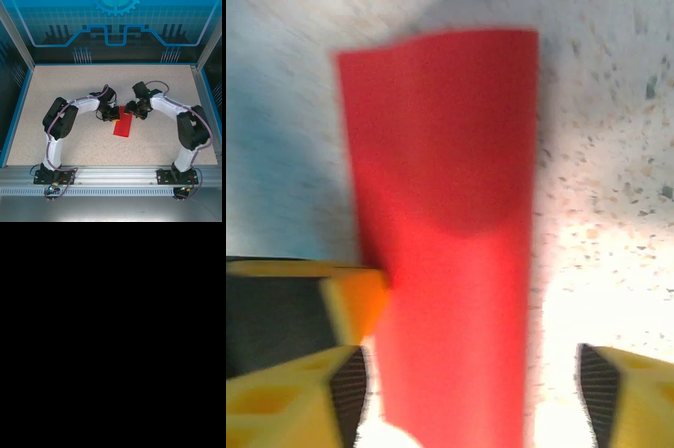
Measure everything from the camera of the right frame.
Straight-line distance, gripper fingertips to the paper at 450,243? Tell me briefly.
From the end effector fingertips to the paper at 450,243 it is 5.6 cm.

